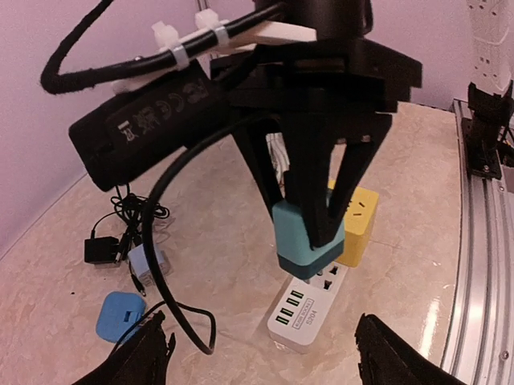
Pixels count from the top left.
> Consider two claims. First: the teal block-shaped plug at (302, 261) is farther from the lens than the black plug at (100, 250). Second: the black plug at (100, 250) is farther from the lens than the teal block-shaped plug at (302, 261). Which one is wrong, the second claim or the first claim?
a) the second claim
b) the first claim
b
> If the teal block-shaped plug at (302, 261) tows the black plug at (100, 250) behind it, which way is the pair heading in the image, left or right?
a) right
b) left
a
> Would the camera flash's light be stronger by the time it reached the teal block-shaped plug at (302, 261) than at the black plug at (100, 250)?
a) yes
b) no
a
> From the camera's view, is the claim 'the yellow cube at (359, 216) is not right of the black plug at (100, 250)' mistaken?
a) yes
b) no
a
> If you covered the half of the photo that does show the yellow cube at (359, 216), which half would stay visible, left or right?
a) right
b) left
b
